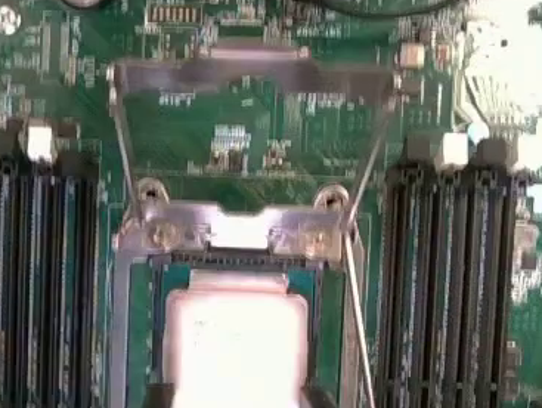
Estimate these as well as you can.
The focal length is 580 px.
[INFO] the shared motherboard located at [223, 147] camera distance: 18.1 cm
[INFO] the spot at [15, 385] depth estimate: 17.2 cm
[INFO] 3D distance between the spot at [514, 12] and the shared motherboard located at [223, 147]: 9.6 cm
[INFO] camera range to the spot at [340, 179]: 18.4 cm
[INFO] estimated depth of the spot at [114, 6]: 18.0 cm
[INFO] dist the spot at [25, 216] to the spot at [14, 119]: 3.2 cm
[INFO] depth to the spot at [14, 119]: 17.6 cm
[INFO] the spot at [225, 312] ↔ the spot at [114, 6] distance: 10.0 cm
